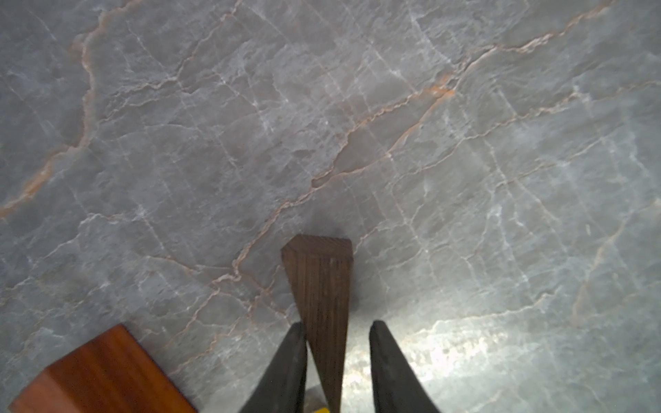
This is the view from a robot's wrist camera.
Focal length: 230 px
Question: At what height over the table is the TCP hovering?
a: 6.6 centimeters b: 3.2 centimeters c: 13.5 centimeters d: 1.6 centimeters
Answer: d

